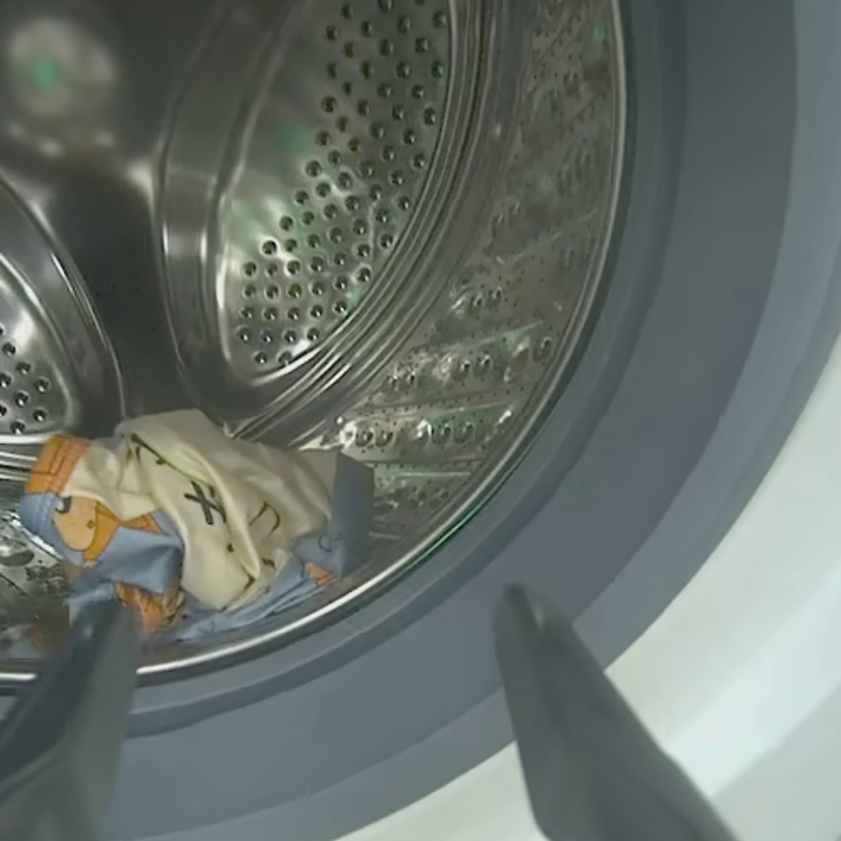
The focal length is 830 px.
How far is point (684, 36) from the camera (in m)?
0.172
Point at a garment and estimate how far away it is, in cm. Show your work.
Location: (208, 523)
Edges: (28, 481), (347, 569)
Size in the image = sqrt((347 - 28)^2 + (569 - 481)^2) = 331 px
Actual size: about 12.1 cm
Distance = focal length * actual size / size in the image = 830 * 12.1 / 331 = 30.3 cm
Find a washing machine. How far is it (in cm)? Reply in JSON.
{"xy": [689, 207], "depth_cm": 19.4}
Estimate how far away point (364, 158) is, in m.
0.472
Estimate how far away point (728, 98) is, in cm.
17.0
